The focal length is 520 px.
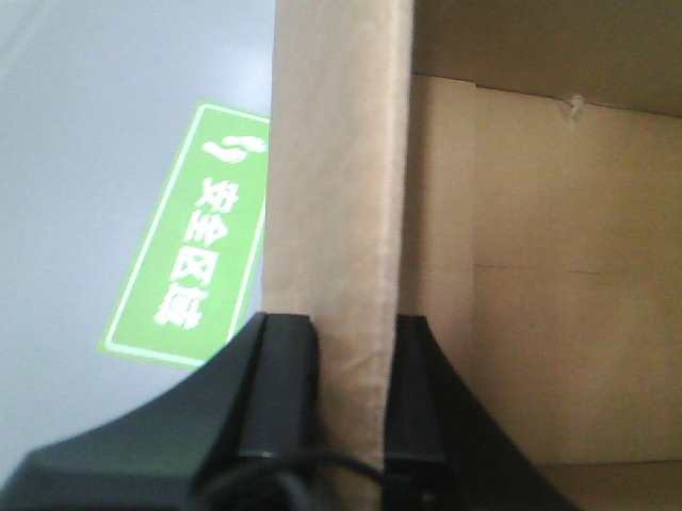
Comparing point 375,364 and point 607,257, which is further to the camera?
point 607,257

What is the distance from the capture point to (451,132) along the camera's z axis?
0.357 metres

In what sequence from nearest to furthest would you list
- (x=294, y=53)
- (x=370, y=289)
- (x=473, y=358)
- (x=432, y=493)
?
(x=432, y=493) → (x=370, y=289) → (x=294, y=53) → (x=473, y=358)

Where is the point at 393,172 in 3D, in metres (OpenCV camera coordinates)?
(0.012, -0.011, 0.097)

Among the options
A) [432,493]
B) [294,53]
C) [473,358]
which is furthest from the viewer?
[473,358]

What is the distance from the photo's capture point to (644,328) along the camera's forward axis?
1.201ft

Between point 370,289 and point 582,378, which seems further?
point 582,378

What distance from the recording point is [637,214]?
383mm

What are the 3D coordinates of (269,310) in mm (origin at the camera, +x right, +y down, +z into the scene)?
(-20, 27, 176)

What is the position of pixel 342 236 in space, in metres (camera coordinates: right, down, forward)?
(0.003, 0.001, 0.106)

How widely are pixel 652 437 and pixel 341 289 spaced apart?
0.352 metres

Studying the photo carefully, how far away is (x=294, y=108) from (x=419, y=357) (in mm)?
104

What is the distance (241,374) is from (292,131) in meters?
0.102

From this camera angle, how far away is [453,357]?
33.9 cm

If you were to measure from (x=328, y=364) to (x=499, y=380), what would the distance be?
0.267 meters

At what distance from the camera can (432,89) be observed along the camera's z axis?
35.8cm

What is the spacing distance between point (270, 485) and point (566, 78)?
0.348 m

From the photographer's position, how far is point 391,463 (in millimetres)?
76

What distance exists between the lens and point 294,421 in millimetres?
81

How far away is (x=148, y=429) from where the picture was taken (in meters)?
0.069

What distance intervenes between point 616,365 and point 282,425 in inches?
13.44

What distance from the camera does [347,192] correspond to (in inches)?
4.20

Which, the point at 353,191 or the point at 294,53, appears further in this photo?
the point at 294,53
